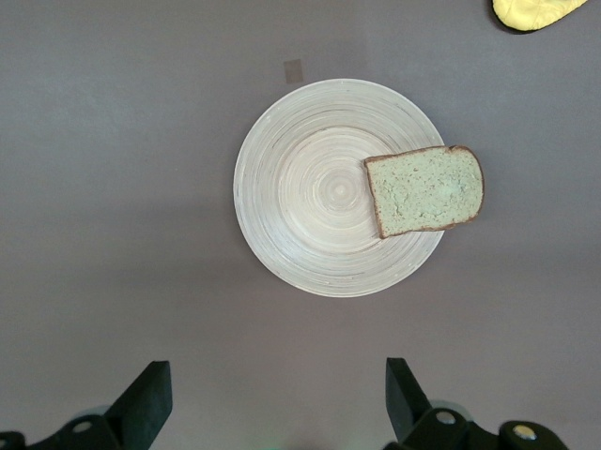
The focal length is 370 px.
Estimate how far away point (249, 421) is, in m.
0.650
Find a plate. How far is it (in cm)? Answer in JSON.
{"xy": [303, 202], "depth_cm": 53.8}
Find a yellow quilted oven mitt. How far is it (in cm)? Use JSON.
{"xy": [520, 14], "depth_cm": 45.6}
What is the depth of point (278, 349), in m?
0.612
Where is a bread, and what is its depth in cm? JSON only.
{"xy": [426, 189], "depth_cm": 47.8}
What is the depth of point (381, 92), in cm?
46.8
